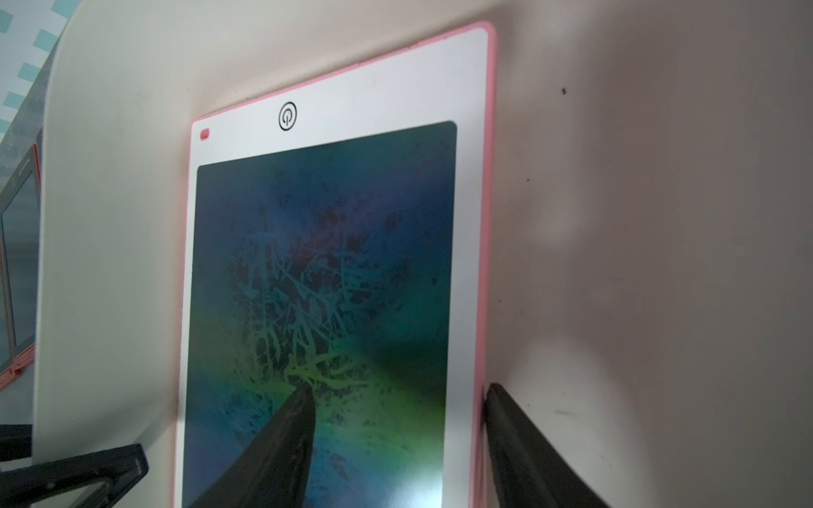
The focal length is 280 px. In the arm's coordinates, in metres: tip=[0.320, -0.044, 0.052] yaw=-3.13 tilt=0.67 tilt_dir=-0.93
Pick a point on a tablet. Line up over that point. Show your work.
Tablet: pixel (340, 173)
Where the gripper would land: (421, 387)
Offset right in the picture ≈ -0.033 m
Offset up in the picture ≈ 0.080 m
Picture right, in the arm's axes = (cos(yaw), sin(yaw)) = (cos(-3.13), sin(-3.13)) = (-1.000, -0.012)
Picture up, in the arm's axes = (-sin(yaw), cos(yaw)) = (0.012, -1.000)
Move = offset right × picture right + offset up × picture up = -0.033 × (-1.000, -0.012) + 0.080 × (0.012, -1.000) = (0.034, -0.080) m
Goal = tip + move = (0.320, -0.044) + (0.034, -0.080) = (0.354, -0.124) m
Length of the move = √(0.034² + (-0.080)²) = 0.087 m
Lined up already (within 0.02 m)? 0.087 ≥ 0.02, so no
